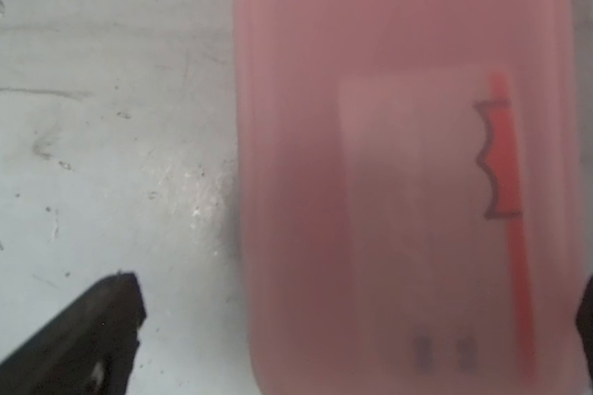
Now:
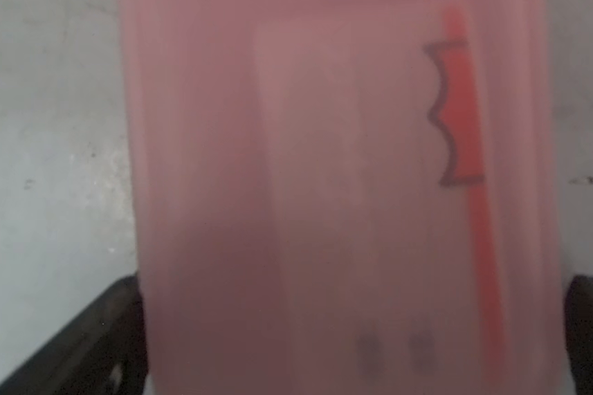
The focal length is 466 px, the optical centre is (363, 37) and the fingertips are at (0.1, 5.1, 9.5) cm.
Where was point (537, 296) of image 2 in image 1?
[566, 317]
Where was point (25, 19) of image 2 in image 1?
[156, 64]
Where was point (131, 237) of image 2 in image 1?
[232, 243]
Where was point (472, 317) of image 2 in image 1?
[508, 330]
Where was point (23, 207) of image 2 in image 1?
[147, 213]
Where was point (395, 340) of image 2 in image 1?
[444, 342]
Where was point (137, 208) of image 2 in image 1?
[239, 220]
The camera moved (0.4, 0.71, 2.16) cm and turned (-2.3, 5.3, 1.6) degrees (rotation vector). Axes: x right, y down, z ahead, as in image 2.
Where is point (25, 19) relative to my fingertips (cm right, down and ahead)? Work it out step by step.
In image 1: (156, 64)
Lens distortion: small
Corrected for the turn = (156, 64) rotated by (2.3, -5.3, -1.6) degrees = (103, 53)
Shift in x = 103 - 25 = 78 px
Pixels from centre = 103 - 363 = -260 px
Depth = (focal length × move right - pixels from centre × move ahead) / shift = (466 × 0.4 - (-260) × 2.16) / 78 = (186.4 - (-561.6)) / 78 = 748 / 78 = 9.6 cm
Right of the camera = (x - centre x) × depth / focal length = (25 - 363) × 9.6 / 466 = -7.0 cm
Down from the camera = (y - centre y) × depth / focal length = (19 - 37) × 9.6 / 466 = -0.4 cm
From the fingertips = (right, down, depth) - fingertips = (-7.0, -0.4, 9.6) - (0.1, 5.1, 9.5) = (-7.1, -5.5, 0.1) cm
Would closing now pinch that exact spot? no
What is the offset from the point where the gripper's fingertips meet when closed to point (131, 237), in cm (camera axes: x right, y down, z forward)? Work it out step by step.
In image 1: (232, 243)
Lens distortion: small
Corrected for the turn = (232, 243) rotated by (2.3, -5.3, -1.6) degrees = (193, 231)
Shift in x = 193 - 131 = 62 px
Pixels from centre = 193 - 363 = -170 px
Depth = (focal length × move right - pixels from centre × move ahead) / shift = (466 × 0.4 - (-170) × 2.16) / 62 = (186.4 - (-367.2)) / 62 = 553.6 / 62 = 8.9 cm
Right of the camera ≈ -4.4 cm
Down from the camera ≈ 3.6 cm
From the fingertips = (right, down, depth) - fingertips = (-4.4, 3.6, 8.9) - (0.1, 5.1, 9.5) = (-4.5, -1.5, -0.6) cm
Would closing now pinch that exact spot? maybe
